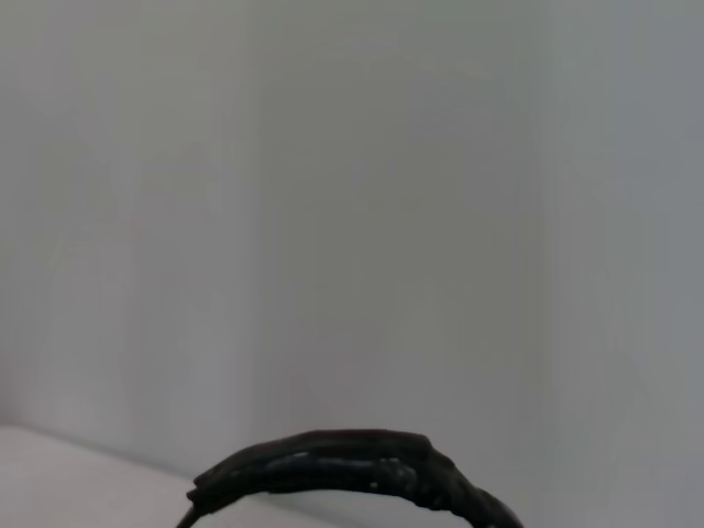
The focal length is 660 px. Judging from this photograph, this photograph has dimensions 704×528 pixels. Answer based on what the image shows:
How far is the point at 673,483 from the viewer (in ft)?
1.362

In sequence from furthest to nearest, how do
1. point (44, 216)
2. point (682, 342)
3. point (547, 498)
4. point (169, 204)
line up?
1. point (44, 216)
2. point (169, 204)
3. point (547, 498)
4. point (682, 342)

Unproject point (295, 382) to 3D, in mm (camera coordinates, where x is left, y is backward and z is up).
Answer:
(56, -579, -101)

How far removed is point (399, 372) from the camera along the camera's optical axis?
518 mm

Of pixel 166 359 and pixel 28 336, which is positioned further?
pixel 28 336

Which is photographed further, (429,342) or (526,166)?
(429,342)

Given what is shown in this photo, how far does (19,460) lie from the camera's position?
68.2cm

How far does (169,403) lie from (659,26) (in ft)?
1.763

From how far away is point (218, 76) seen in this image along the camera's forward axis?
23.44 inches

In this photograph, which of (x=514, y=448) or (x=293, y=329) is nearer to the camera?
(x=514, y=448)

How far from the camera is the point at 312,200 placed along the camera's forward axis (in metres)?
0.549

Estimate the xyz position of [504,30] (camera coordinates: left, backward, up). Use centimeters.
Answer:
(-9.5, -43.8, 15.4)

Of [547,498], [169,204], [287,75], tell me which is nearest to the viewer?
[547,498]

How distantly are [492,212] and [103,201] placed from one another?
430mm

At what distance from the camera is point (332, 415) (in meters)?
0.559

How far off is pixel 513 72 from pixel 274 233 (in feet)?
0.801

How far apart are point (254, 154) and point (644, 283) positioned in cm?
33.3

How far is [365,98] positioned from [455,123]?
0.266 ft

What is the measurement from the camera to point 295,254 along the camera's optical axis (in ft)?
1.857

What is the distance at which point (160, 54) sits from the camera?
63.2cm

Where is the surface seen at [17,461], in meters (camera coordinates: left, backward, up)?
(0.346, -0.679, -0.198)

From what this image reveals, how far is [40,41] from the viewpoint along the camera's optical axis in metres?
0.726

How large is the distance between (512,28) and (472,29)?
2.9 centimetres
